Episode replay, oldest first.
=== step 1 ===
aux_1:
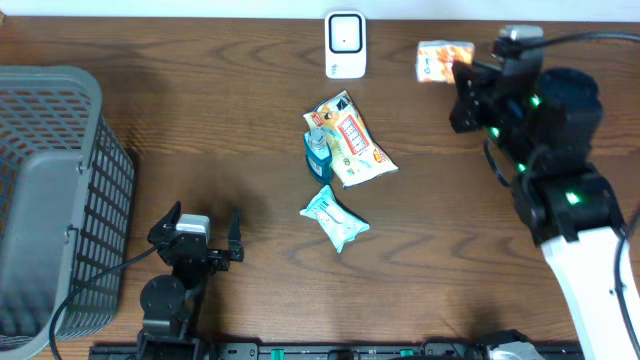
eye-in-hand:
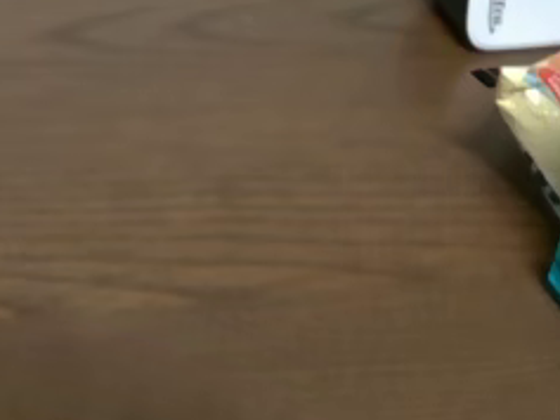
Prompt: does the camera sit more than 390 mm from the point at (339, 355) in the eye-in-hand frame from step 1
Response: no

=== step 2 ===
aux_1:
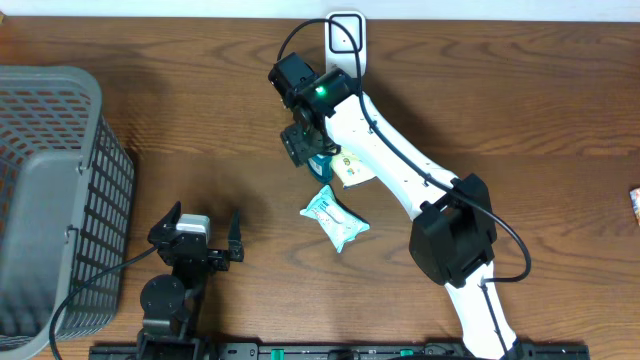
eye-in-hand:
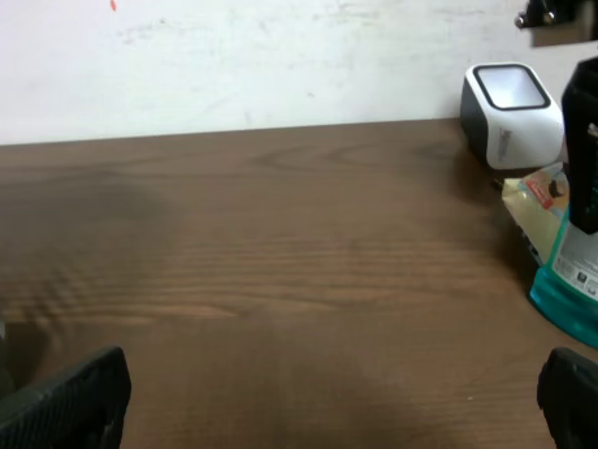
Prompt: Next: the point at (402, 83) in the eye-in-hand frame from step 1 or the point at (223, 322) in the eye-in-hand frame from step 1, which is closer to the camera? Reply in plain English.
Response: The point at (223, 322) in the eye-in-hand frame from step 1 sits closer.

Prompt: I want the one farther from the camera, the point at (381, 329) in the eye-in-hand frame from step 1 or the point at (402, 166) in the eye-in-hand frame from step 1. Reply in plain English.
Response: The point at (402, 166) in the eye-in-hand frame from step 1, it's more distant.

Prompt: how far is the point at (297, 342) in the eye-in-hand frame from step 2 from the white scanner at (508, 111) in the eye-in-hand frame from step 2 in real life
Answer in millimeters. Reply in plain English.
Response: Roughly 340 mm.

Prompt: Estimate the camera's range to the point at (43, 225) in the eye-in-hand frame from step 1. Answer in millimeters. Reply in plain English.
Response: It's roughly 351 mm from the lens.

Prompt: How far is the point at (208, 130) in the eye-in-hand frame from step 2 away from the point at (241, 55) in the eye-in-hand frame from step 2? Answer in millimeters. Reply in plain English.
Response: The distance is about 114 mm.

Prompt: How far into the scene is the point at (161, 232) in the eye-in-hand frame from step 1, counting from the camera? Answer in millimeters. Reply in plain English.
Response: About 352 mm from the camera.

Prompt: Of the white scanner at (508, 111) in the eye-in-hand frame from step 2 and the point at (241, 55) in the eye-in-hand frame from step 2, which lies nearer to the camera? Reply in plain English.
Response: Pretty sure it's the white scanner at (508, 111) in the eye-in-hand frame from step 2.

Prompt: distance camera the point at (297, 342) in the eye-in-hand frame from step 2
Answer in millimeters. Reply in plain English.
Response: Approximately 294 mm.

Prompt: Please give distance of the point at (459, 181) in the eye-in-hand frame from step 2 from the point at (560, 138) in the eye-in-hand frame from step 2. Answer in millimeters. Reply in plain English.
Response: That's roughly 120 mm.

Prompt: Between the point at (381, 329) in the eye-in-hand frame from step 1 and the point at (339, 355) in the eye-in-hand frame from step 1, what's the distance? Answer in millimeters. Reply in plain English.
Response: Looks like 23 mm.

